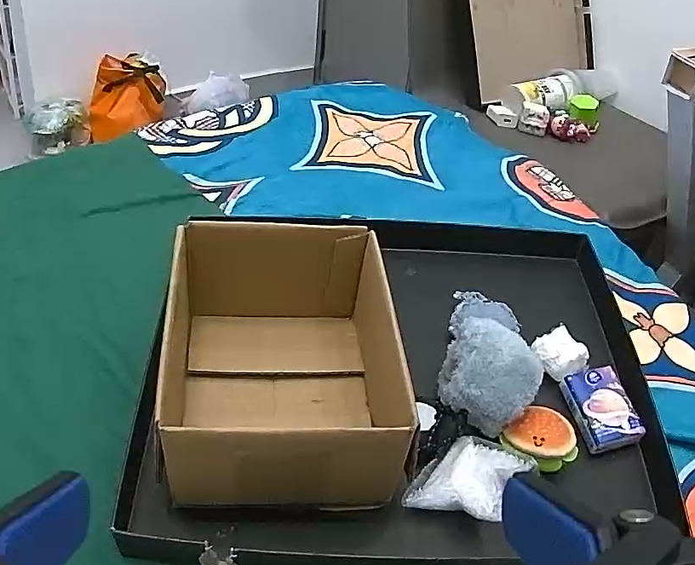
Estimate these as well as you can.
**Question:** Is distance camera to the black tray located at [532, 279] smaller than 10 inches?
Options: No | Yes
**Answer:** No

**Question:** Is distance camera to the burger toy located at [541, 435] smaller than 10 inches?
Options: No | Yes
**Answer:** No

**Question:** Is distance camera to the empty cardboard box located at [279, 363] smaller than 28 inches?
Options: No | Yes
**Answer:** Yes

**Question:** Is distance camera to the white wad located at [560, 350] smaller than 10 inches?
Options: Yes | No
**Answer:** No

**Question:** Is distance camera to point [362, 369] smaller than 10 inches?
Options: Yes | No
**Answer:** No

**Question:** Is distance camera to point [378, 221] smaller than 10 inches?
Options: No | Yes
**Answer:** No

